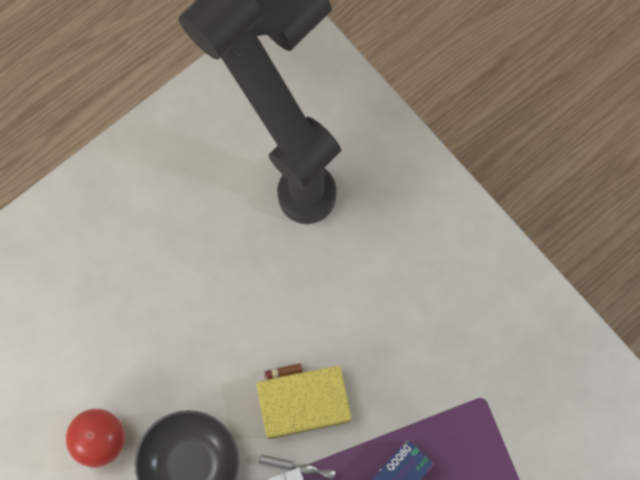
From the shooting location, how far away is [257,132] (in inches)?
65.24

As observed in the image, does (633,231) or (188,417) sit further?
(633,231)

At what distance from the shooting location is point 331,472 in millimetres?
1534

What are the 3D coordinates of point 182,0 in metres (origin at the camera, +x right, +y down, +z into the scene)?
(-0.281, -0.490, 2.435)

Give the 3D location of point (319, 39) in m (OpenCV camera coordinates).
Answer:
(-0.001, -0.285, 1.691)

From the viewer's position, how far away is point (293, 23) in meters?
1.33

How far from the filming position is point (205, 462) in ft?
5.06

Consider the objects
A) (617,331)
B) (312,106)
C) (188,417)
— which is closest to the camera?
(188,417)

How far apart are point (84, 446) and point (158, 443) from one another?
10.2cm

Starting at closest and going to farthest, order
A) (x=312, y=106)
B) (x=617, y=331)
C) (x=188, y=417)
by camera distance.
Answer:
1. (x=188, y=417)
2. (x=312, y=106)
3. (x=617, y=331)

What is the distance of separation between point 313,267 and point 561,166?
2.950 feet

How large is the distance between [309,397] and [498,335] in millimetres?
268

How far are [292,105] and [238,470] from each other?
0.48m

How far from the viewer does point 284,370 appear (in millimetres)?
1561

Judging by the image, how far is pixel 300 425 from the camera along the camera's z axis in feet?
5.00

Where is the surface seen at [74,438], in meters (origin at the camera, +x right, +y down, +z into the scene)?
(-0.308, 0.249, 1.491)

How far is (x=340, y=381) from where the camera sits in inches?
60.58

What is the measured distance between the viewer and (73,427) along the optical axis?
1.50 m

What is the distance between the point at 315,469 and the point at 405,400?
149mm

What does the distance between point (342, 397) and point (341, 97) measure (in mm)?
425

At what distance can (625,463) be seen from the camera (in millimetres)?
1544

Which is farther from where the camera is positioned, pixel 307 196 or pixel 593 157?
pixel 593 157
